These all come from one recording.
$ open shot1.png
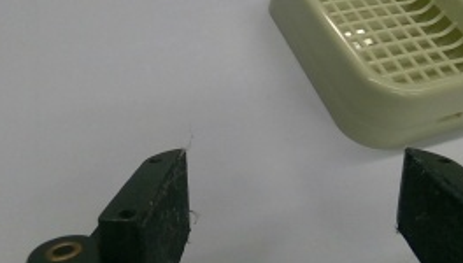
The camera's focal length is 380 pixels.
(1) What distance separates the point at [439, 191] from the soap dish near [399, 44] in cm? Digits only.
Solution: 12.4
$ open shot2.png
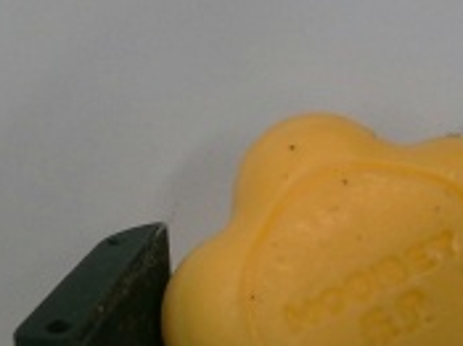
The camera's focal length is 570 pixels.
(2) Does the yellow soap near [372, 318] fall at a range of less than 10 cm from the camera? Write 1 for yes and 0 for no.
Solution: 1
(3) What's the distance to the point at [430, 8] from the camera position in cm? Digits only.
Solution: 13.4
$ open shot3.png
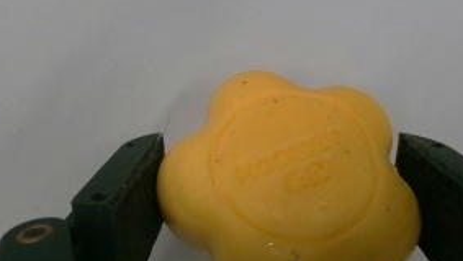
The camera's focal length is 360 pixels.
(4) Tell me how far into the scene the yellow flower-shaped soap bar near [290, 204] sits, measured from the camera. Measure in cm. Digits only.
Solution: 6.8
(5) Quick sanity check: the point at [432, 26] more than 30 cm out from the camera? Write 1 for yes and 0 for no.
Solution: 0
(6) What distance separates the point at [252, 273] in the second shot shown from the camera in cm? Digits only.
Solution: 8.2
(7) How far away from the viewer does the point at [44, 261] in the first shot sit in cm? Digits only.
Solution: 6.3
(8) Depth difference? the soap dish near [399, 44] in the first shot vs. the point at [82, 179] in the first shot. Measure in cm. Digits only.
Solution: 3.2
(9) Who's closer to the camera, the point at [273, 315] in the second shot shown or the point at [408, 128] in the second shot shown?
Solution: point at [273, 315] in the second shot shown
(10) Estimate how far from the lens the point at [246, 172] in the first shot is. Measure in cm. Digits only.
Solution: 15.5
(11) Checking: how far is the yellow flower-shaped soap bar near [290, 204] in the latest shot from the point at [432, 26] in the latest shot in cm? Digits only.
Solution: 10.3
